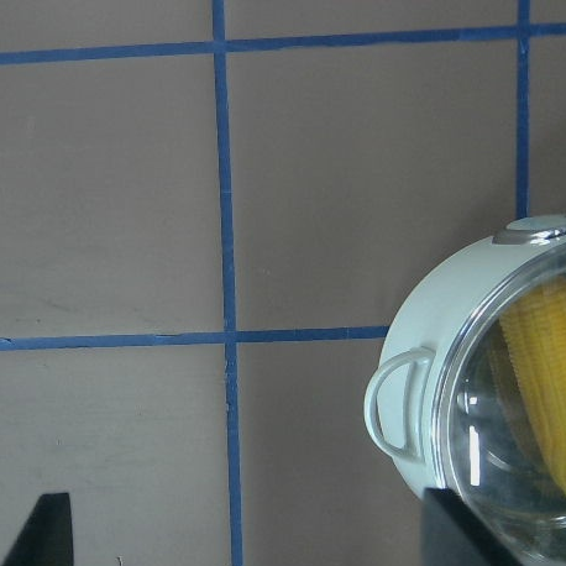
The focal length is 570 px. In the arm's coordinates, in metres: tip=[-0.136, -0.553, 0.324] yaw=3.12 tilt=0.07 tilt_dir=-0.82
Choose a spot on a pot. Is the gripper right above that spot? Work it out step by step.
Pot: pixel (430, 320)
Where the gripper would land: (230, 344)
Gap right in the image ≈ 0.133 m
Gap up in the image ≈ 0.029 m
Image right, in the arm's axes = (cos(yaw), sin(yaw)) = (cos(3.12), sin(3.12)) = (-1.000, 0.022)
Image up, in the arm's axes = (-sin(yaw), cos(yaw)) = (-0.022, -1.000)
Move = gap right · image right + gap up · image up = 0.133 · (-1.000, 0.022) + 0.029 · (-0.022, -1.000) = (-0.134, -0.026) m
Goal = tip + move = (-0.136, -0.553) + (-0.134, -0.026) = (-0.270, -0.579) m
Length of the move = √((-0.134)² + (-0.026)²) = 0.136 m
Lined up (within 0.02 m)? 0.136 ≥ 0.02, so no
